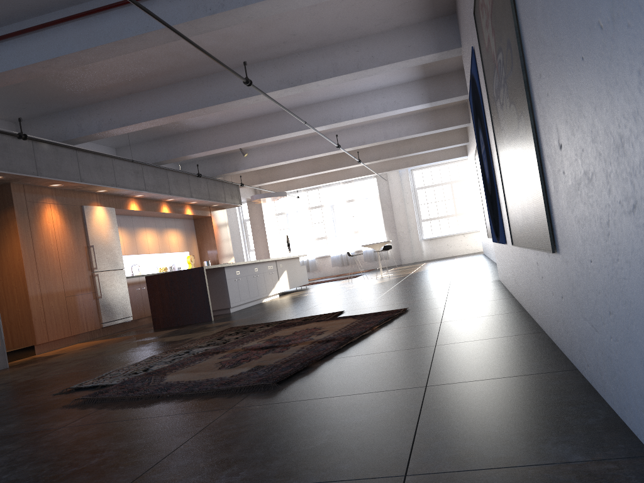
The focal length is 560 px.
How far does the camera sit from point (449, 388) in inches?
110

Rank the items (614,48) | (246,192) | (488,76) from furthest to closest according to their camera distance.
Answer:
(246,192) > (488,76) > (614,48)

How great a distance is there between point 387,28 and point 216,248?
29.5 ft

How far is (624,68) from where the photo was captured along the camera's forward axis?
1.36 metres

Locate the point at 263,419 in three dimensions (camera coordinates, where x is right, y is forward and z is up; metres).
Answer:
(-0.41, 2.79, -0.83)

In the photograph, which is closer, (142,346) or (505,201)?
(505,201)

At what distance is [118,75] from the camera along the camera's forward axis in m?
8.35

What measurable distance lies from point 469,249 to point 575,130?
20.8 meters

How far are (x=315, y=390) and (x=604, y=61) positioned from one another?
7.64ft

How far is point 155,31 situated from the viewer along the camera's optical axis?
601 cm

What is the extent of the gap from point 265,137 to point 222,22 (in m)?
5.76

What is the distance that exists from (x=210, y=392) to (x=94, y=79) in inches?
259

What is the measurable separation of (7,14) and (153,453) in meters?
5.80

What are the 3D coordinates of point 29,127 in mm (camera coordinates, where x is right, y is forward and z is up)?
(-5489, 9655, 2190)

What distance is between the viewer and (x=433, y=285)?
9430mm

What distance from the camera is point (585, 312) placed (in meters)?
2.33

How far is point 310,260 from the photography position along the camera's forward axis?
23.3 meters

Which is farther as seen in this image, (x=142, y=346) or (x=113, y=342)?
(x=113, y=342)

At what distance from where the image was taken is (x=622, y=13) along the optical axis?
131 cm

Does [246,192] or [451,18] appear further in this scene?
[246,192]

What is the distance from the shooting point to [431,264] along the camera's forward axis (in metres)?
18.1

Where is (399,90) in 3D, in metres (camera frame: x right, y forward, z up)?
(1.07, 11.22, 3.28)

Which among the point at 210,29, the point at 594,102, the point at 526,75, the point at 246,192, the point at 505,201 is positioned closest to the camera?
the point at 594,102
